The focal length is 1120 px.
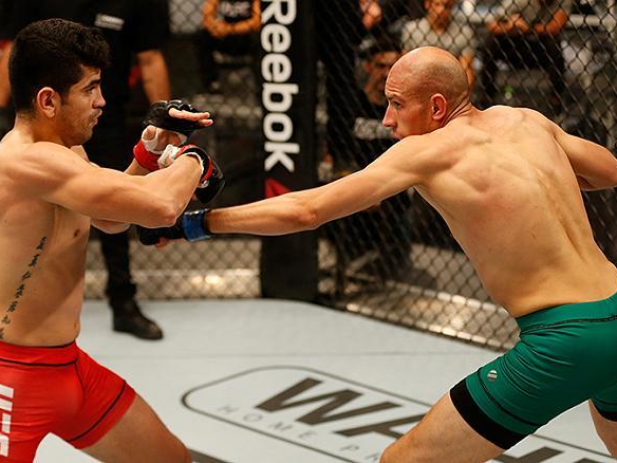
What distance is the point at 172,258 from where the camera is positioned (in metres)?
5.20

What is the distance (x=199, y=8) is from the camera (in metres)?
4.82

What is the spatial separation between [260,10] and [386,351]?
148 cm

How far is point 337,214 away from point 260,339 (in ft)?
6.61

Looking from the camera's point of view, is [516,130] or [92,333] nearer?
[516,130]

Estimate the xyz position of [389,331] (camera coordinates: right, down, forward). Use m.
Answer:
(0.32, 0.40, 4.48)

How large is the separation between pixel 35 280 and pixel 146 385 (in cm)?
165

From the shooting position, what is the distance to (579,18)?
3833mm

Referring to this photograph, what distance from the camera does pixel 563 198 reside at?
94.4 inches

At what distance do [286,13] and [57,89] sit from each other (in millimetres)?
2383

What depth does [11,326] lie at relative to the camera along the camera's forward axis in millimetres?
2349

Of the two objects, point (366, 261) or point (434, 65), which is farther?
point (366, 261)

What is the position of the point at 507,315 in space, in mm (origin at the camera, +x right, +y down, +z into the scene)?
(785, 331, 4423)

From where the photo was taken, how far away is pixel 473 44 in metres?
4.25

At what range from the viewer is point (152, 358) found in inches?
164

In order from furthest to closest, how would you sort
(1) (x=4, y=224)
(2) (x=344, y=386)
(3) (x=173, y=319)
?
(3) (x=173, y=319) → (2) (x=344, y=386) → (1) (x=4, y=224)

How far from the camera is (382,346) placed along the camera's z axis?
4308 millimetres

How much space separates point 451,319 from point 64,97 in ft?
8.39

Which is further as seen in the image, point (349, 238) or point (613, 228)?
point (349, 238)

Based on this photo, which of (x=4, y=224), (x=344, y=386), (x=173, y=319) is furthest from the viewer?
(x=173, y=319)

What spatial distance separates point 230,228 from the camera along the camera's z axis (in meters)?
2.49

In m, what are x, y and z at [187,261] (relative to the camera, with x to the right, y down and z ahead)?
(-0.56, 0.14, 5.19)

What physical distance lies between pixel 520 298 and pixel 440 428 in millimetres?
323
